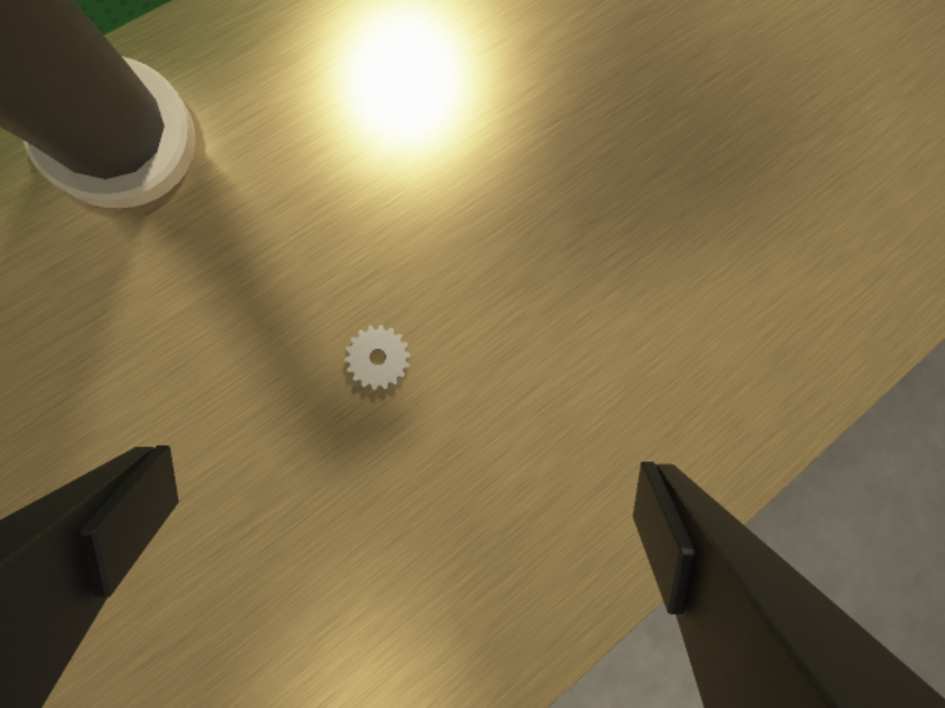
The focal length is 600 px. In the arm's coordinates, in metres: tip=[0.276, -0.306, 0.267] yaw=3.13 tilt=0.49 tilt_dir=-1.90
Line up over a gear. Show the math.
Gear: at (378, 343)
Where the gripper would land: (376, 403)
Gap right in the picture ~ -0.001 m
Gap up in the picture ~ 0.038 m
Picture right, in the arm's axes = (cos(yaw), sin(yaw)) = (cos(3.13), sin(3.13)) = (-1.000, 0.012)
Picture up, in the arm's axes = (-sin(yaw), cos(yaw)) = (-0.012, -1.000)
Move = gap right * picture right + gap up * picture up = -0.001 * (-1.000, 0.012) + 0.038 * (-0.012, -1.000) = (0.001, -0.038) m
Goal = tip + move = (0.276, -0.306) + (0.001, -0.038) = (0.277, -0.344) m
Distance to move = sqrt(0.001**2 + (-0.038)**2) = 0.038 m
Lined up to begin with (within 0.02 m)? 0.038 >= 0.02, so no
